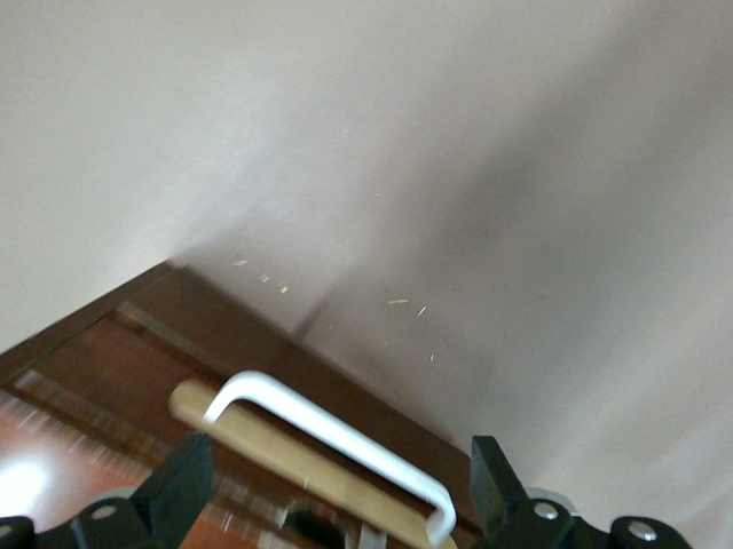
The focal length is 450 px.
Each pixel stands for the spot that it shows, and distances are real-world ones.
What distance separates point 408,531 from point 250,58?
35.0 centimetres

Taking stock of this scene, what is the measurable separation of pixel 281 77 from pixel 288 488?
0.292 metres

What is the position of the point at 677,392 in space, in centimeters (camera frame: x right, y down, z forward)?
(30.8, 11.4, 44.0)

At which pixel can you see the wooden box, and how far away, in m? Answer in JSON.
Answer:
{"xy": [102, 366], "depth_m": 0.223}

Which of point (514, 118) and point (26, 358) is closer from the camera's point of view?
point (26, 358)

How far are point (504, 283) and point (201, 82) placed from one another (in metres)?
0.302

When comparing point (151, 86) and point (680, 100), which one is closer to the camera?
point (151, 86)

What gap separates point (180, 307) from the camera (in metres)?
0.320

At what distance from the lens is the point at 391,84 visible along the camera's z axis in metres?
0.350

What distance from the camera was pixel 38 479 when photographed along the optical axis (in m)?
0.185

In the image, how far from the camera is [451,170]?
0.371 metres

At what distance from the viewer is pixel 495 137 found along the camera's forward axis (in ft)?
1.200

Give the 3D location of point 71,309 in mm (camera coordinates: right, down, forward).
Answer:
(-260, 26, 383)

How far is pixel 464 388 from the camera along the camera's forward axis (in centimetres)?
42.5

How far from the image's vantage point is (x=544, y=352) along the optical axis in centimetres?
42.1

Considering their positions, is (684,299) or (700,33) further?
(684,299)

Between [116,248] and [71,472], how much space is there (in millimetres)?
232

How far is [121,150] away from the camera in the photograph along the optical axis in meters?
0.352
